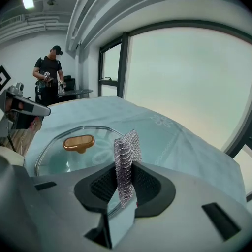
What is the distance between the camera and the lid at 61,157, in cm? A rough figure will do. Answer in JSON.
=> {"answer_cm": 17}
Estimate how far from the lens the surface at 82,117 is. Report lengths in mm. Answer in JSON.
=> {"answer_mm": 370}
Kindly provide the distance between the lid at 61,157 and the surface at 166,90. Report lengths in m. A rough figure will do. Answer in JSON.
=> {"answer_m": 1.01}
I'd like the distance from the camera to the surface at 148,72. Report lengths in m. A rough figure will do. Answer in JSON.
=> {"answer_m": 0.82}
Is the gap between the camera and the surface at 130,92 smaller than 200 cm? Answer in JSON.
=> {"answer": true}
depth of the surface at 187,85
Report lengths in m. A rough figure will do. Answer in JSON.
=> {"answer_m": 0.56}
